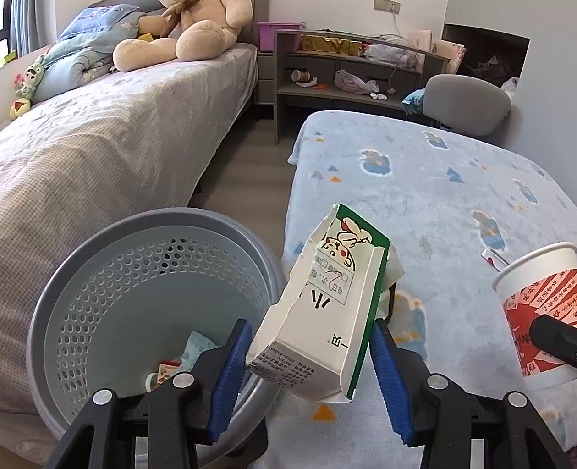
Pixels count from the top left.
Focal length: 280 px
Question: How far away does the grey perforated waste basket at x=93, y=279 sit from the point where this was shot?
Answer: 27.2 centimeters.

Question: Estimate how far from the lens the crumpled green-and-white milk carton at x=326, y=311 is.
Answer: 10.5 centimeters.

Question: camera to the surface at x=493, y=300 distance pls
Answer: 24.1 centimeters.

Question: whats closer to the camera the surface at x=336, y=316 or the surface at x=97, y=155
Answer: The surface at x=336, y=316.

